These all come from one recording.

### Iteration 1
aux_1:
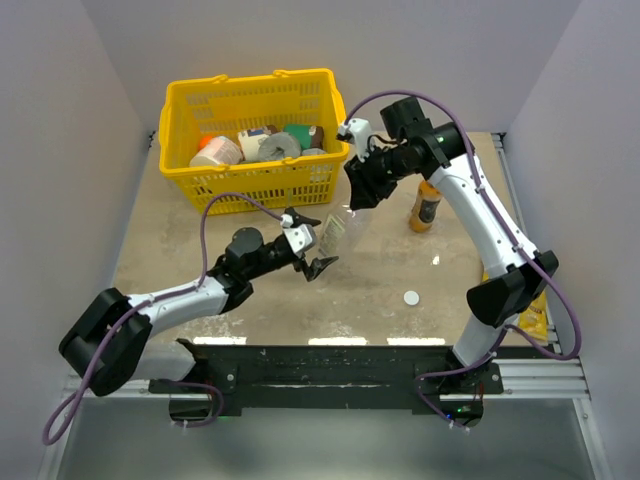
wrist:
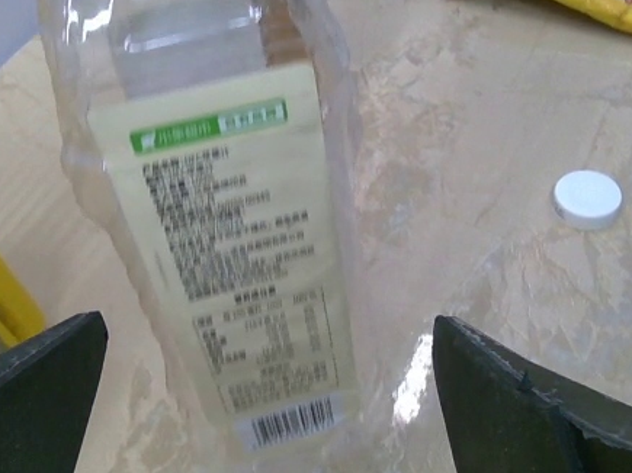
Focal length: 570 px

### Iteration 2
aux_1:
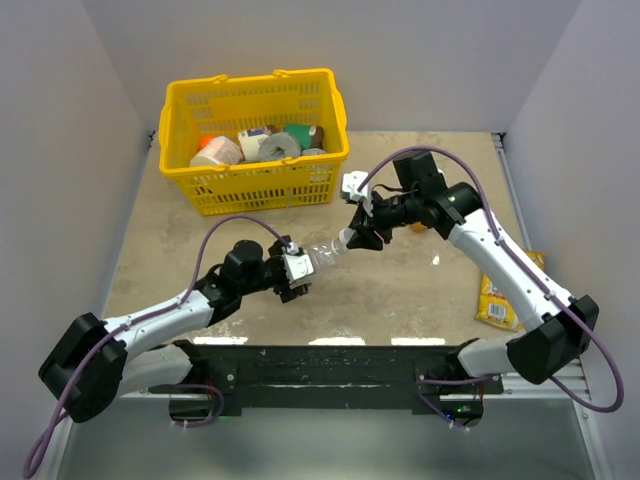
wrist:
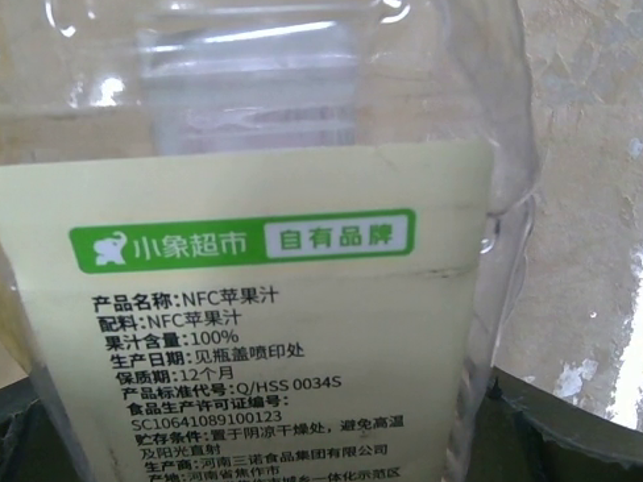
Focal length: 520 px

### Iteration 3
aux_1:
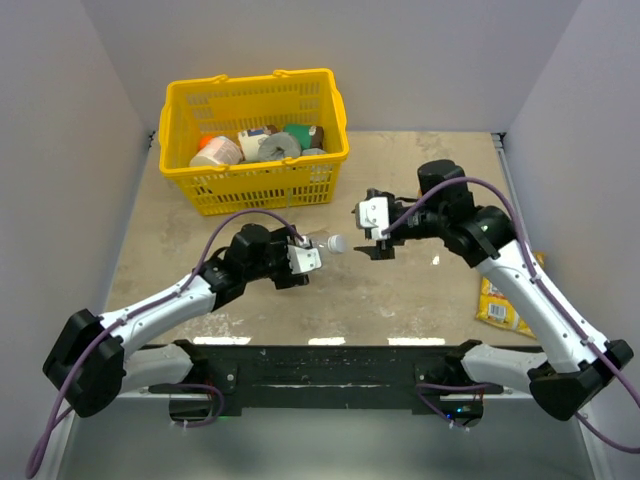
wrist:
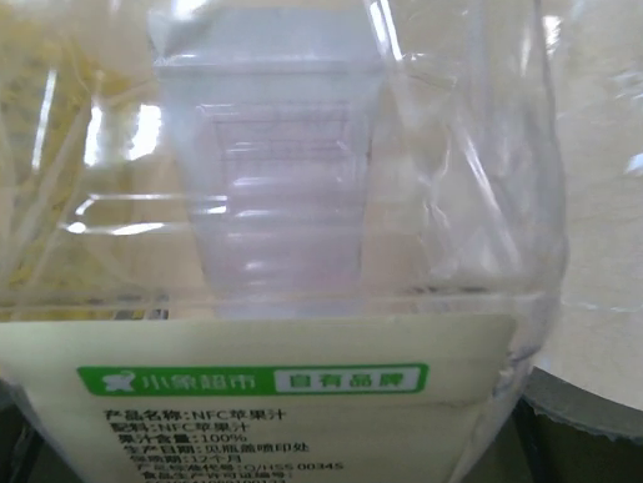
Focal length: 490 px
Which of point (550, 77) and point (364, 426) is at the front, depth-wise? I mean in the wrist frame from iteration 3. point (364, 426)
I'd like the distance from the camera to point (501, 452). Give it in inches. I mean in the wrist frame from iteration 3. 3.5
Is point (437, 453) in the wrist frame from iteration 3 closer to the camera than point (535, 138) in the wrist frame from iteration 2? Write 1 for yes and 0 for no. 1
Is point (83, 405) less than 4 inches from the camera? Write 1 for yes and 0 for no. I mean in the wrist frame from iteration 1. 0
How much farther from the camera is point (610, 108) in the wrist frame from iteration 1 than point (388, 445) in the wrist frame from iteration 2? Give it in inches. 13.4
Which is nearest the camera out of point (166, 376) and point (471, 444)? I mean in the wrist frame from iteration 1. point (471, 444)
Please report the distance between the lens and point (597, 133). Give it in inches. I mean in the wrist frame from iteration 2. 9.4
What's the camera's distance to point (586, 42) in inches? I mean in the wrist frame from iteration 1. 18.1
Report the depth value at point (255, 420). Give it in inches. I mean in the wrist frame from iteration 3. 2.4
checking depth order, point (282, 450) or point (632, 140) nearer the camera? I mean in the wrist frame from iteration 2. point (282, 450)
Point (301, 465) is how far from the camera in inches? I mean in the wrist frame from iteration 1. 11.7
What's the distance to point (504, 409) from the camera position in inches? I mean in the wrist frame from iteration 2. 3.5
